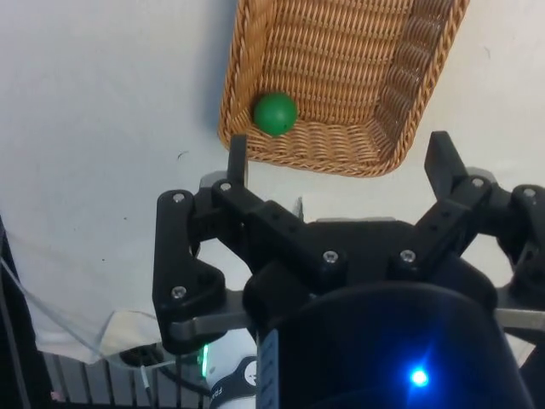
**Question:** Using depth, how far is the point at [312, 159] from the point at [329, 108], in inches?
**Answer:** 2.4

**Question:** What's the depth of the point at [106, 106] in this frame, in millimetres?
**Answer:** 563

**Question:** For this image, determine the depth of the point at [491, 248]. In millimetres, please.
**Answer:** 703

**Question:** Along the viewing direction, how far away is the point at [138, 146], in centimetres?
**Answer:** 59.6

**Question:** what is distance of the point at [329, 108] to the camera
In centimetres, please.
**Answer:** 55.2

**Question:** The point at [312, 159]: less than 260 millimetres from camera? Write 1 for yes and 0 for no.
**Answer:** 0

